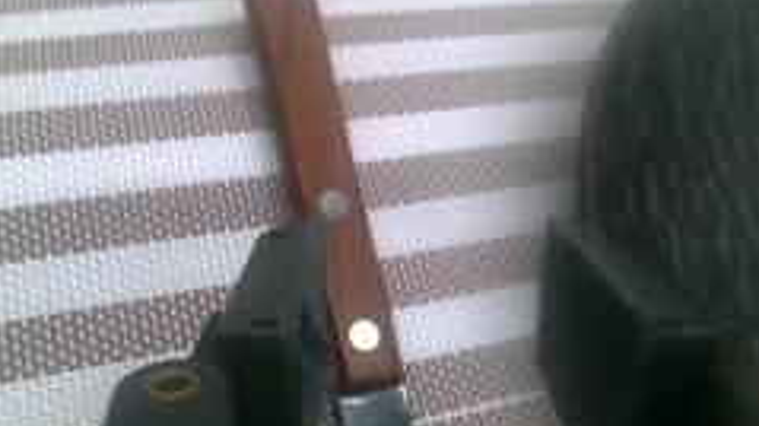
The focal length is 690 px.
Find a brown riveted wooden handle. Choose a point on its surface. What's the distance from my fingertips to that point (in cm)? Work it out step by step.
Where the fingertips would meet: pixel (427, 303), depth ≈ 11.2 cm
Brown riveted wooden handle: pixel (277, 1), depth ≈ 15.5 cm
Ahead = object depth - fingertip depth = 15.5 - 11.2 = 4.3 cm
Right of the fingertips ≈ -3.0 cm
Down from the fingertips ≈ -6.6 cm
Total distance = √(ahead² + right² + down²) = √(4.3² + (-3.0)² + (-6.6)²) = 8.4 cm
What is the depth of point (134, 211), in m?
0.139
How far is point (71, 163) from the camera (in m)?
0.140
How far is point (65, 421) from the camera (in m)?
0.121
